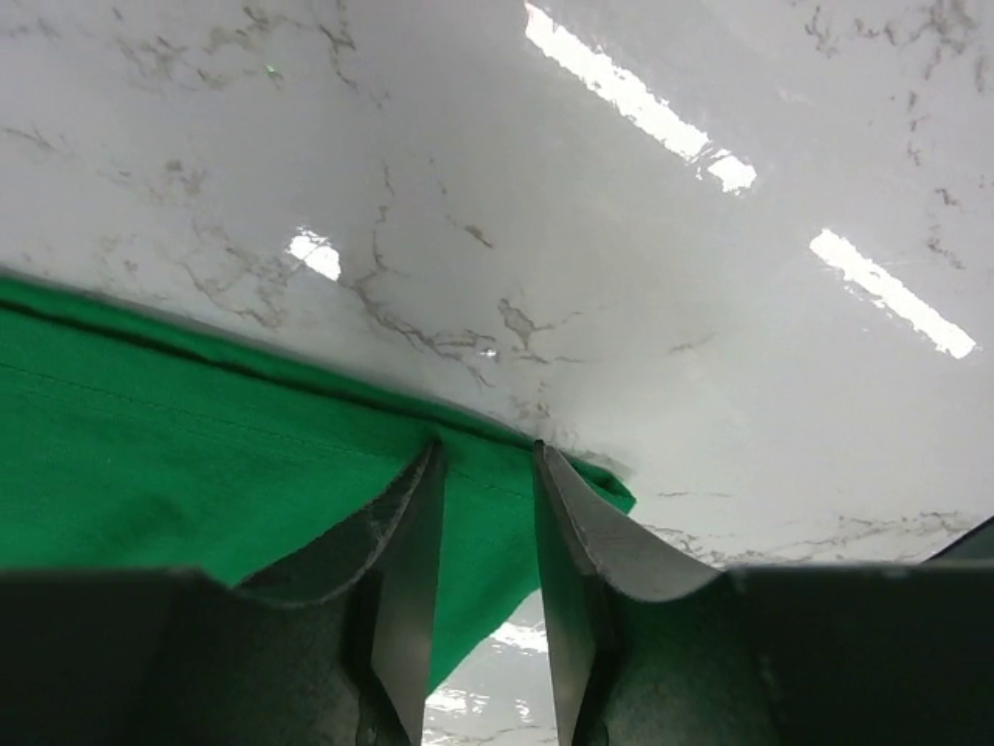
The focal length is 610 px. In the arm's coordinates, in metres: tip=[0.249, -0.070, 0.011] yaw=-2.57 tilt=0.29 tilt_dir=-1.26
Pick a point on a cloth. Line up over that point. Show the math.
Cloth: pixel (163, 443)
Going straight down, the gripper lands at: (485, 452)
Offset right in the picture ≈ -0.076 m
Offset up in the picture ≈ 0.008 m
Picture right, in the arm's axes = (cos(yaw), sin(yaw)) = (cos(-2.57), sin(-2.57)) = (-0.841, -0.541)
Picture up, in the arm's axes = (-sin(yaw), cos(yaw)) = (0.541, -0.841)
Move = offset right * picture right + offset up * picture up = -0.076 * (-0.841, -0.541) + 0.008 * (0.541, -0.841) = (0.068, 0.034) m
New position = tip + move = (0.249, -0.070) + (0.068, 0.034) = (0.317, -0.036) m
Length of the move = sqrt(0.068^2 + 0.034^2) = 0.076 m
Lined up already (within 0.02 m)? 0.076 >= 0.02, so no
